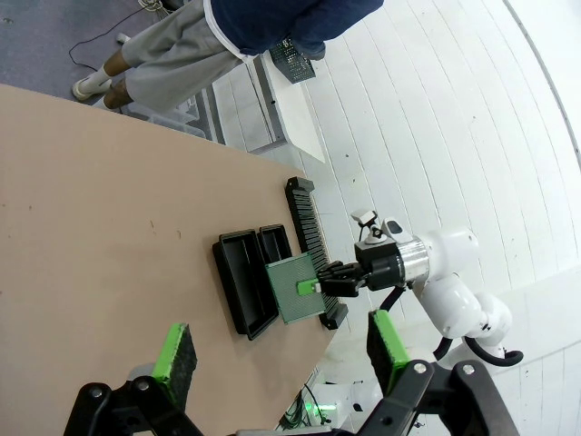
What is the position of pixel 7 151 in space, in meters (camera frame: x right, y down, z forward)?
(-0.290, -0.073, 0.244)

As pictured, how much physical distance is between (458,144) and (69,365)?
2.09 metres

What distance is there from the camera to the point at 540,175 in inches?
62.96

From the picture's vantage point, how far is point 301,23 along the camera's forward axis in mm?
935

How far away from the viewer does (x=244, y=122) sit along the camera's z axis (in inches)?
95.83

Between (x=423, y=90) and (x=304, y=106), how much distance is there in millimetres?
853

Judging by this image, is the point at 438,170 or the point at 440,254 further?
the point at 438,170

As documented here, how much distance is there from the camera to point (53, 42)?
114.1cm

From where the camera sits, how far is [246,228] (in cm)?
69.7

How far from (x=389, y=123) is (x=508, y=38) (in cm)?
110.9

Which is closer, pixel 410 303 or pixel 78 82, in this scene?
pixel 78 82

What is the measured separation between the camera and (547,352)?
156.6 cm

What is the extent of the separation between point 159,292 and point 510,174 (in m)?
2.03

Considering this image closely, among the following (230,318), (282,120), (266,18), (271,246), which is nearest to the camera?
(230,318)

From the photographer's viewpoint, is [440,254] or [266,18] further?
[266,18]

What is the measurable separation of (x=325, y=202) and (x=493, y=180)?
1097mm

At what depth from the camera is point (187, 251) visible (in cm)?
49.6

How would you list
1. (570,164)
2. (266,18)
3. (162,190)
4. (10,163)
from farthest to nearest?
(570,164), (266,18), (162,190), (10,163)

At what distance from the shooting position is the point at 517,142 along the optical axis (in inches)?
64.97

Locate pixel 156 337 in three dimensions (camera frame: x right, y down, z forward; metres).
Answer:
(-0.169, 0.148, 0.381)

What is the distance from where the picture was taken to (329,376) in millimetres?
2181

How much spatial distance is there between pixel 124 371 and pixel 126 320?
62 millimetres

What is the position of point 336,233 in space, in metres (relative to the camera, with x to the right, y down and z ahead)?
(0.311, 0.077, 2.124)
